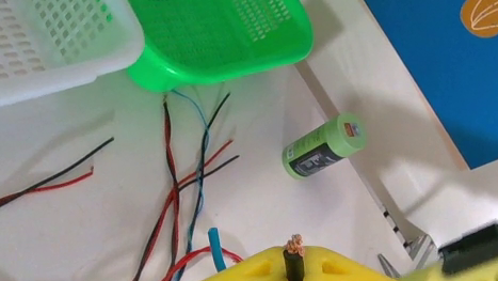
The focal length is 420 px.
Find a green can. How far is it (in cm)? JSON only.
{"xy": [336, 139], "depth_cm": 49.6}
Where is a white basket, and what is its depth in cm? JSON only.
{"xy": [42, 19], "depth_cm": 40.3}
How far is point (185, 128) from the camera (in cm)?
47.9
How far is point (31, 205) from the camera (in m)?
0.35
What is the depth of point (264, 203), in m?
0.51
